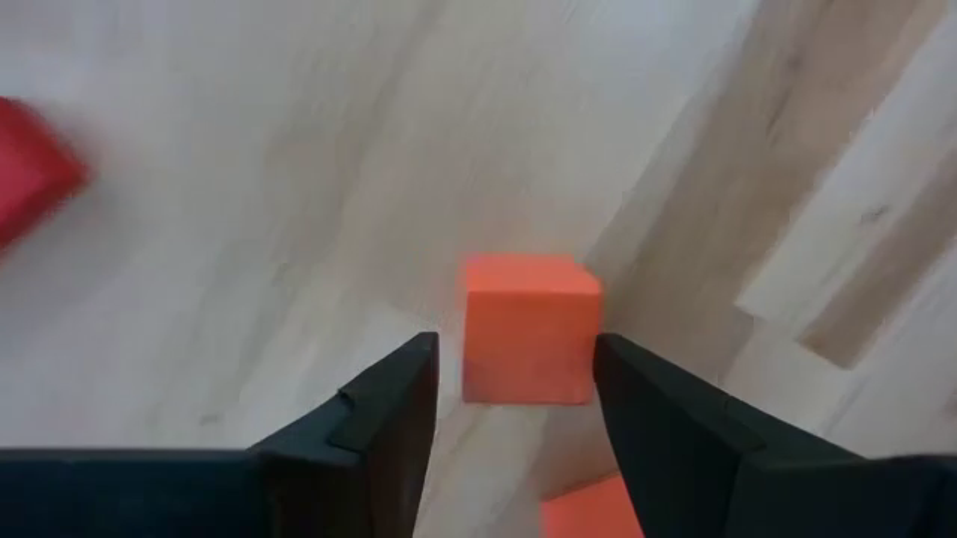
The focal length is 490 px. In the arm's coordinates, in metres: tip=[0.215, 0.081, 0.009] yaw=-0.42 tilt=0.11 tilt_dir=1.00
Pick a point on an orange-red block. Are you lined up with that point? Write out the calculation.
Orange-red block: pixel (527, 329)
Where the gripper would land: (526, 357)
Offset right in the image ≈ -0.001 m
Offset up in the image ≈ 0.009 m
Image right, in the arm's axes = (cos(yaw), sin(yaw)) = (cos(-0.42), sin(-0.42)) = (0.913, -0.408)
Image up, in the arm's axes = (-sin(yaw), cos(yaw)) = (0.408, 0.913)
Move = offset right × image right + offset up × image up = -0.001 × (0.913, -0.408) + 0.009 × (0.408, 0.913) = (0.003, 0.009) m
New position = tip + move = (0.215, 0.081) + (0.003, 0.009) = (0.218, 0.090) m
Length of the move = √(0.003² + 0.009²) = 0.009 m
Lined up (within 0.02 m)? 0.009 < 0.02, so yes
